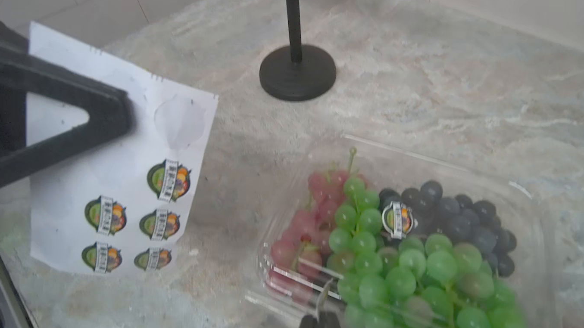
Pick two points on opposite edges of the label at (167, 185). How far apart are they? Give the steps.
Actual span ≈ 2.1 cm
Edge pixels: (164, 201), (172, 160)
Span in the image = √((172 − 164)² + (201 − 160)²) = 42 px
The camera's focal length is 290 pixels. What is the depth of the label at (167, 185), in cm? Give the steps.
Depth = focal length × actual span / span in the image = 290 × 2.1 / 42 = 14.5 cm
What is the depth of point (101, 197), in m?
0.14
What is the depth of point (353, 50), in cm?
47.4
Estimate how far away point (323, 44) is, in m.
0.48
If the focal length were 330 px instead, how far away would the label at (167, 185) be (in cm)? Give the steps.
Depth = focal length × actual span / span in the image = 330 × 2.1 / 42 = 16.5 cm
